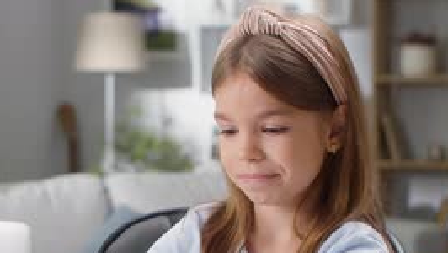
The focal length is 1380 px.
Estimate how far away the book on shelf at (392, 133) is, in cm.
609.0
